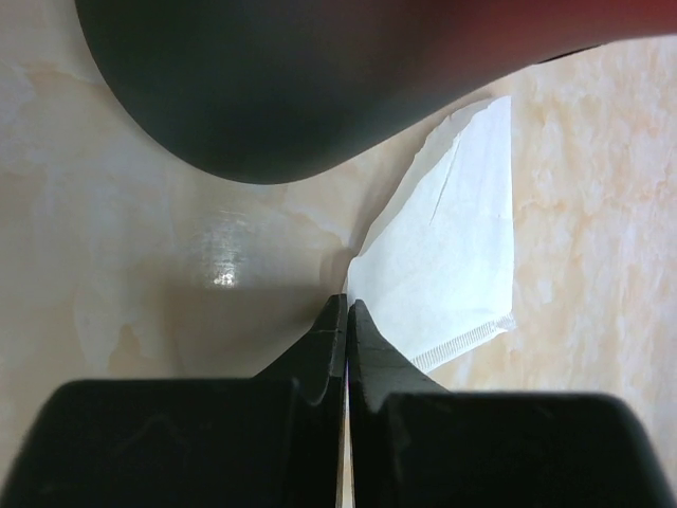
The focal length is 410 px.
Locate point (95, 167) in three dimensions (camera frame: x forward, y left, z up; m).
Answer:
(0.104, 0.063, 0.022)

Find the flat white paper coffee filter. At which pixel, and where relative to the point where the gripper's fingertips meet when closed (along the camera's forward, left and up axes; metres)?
(449,245), offset (0.035, -0.046, 0.023)

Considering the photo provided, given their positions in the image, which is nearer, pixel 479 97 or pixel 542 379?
pixel 479 97

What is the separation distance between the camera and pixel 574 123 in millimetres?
251

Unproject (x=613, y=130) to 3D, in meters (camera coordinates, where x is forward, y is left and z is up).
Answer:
(0.286, -0.188, 0.087)

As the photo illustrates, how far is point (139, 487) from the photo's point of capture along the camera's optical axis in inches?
1.15

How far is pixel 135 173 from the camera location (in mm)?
110

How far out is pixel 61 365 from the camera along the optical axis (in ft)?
0.338

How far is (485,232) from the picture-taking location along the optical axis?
19.9 centimetres

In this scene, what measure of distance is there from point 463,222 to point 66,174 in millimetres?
152

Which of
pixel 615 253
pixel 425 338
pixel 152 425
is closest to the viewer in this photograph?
pixel 152 425

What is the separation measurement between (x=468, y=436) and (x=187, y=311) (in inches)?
4.14

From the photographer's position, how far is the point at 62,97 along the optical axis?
0.099m

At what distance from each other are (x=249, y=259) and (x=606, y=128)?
27.1cm

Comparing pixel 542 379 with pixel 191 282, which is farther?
pixel 542 379

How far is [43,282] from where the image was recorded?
0.099 metres

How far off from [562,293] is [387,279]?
0.153 meters

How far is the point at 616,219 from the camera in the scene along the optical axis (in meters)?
0.301
